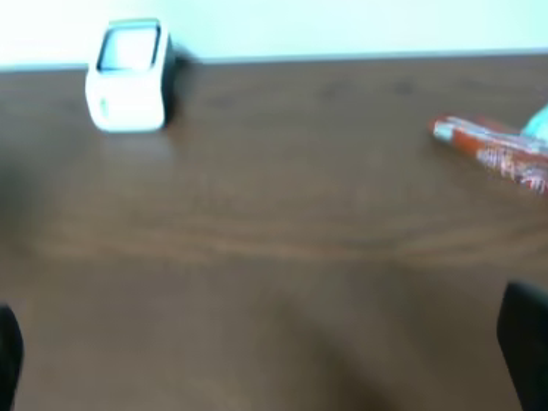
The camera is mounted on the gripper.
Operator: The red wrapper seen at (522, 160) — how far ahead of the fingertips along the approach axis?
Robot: Looks like 0.316m.
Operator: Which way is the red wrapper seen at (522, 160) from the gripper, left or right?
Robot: Right.
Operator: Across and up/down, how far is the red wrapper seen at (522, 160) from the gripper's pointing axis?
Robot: Move 0.245m right and 0.105m down.
